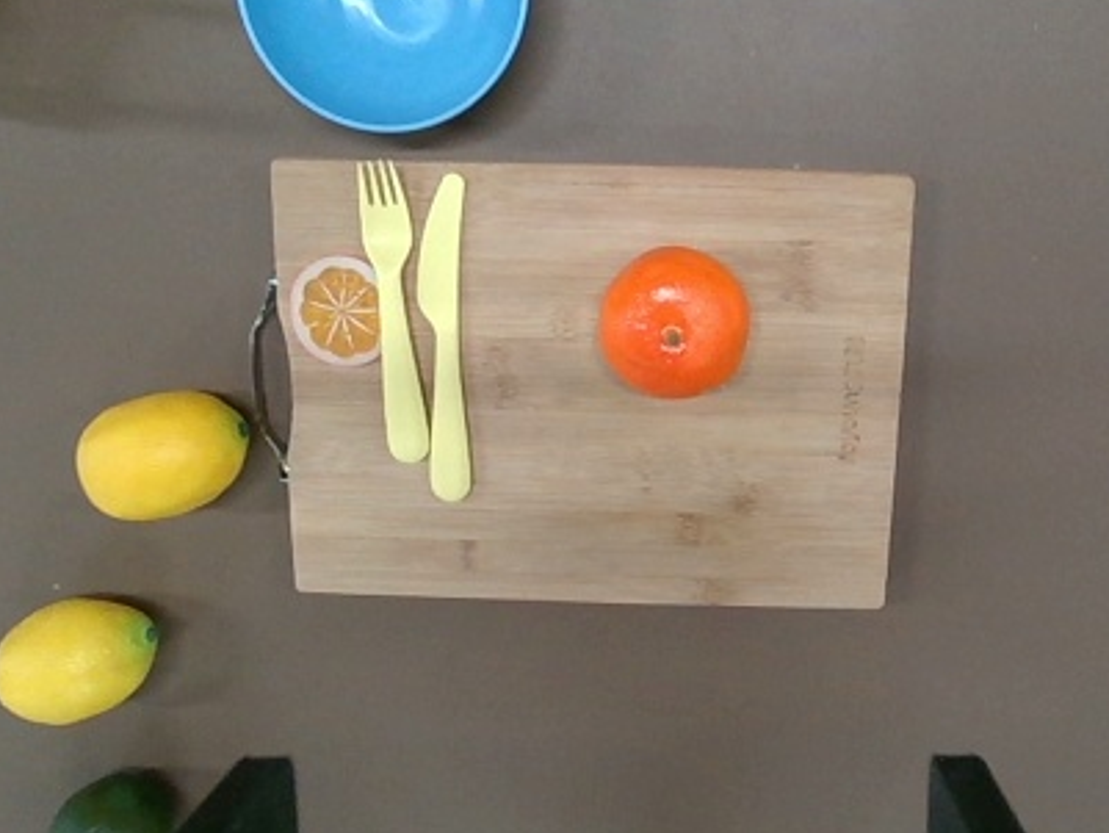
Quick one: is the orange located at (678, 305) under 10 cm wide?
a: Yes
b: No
a
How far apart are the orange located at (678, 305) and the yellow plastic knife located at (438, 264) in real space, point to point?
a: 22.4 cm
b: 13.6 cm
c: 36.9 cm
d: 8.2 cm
b
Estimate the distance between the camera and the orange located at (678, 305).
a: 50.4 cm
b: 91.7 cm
a
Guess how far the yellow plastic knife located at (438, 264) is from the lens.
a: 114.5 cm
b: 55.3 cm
b
